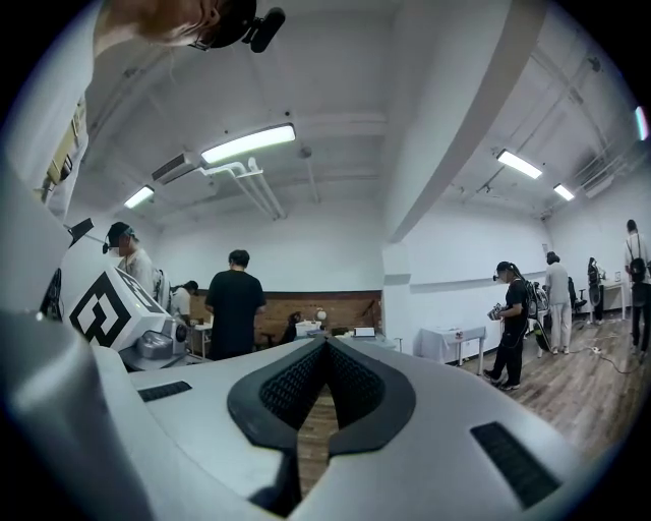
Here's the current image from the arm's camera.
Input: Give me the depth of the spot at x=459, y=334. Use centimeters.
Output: About 151 cm
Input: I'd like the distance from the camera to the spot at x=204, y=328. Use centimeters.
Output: About 185 cm
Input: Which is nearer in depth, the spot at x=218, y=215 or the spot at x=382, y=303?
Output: The spot at x=382, y=303
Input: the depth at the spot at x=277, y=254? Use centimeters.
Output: About 233 cm
